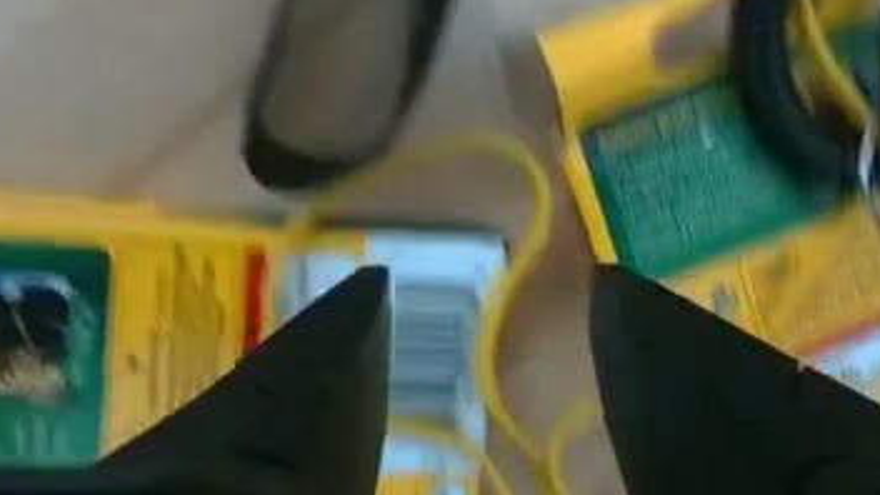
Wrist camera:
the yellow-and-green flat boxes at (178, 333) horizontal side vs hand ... left
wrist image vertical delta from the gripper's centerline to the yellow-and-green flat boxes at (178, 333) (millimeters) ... down by 18
